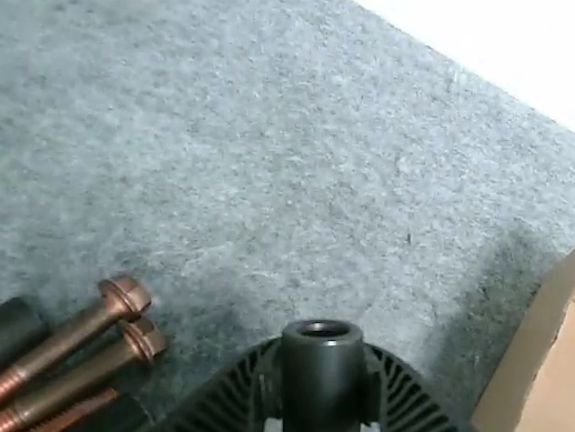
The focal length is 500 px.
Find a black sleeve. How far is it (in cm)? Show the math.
Location: (322, 402)
Opposite edges: (283, 407), (366, 405)
Apparent size = sqrt((366 - 283)^2 + (407 - 405)^2) = 83 px
Real size: about 1.9 cm
Depth = focal length * real size / apparent size = 500 * 1.9 / 83 = 11.4 cm
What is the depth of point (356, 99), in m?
0.318
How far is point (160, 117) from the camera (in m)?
0.250
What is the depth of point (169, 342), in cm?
17.8
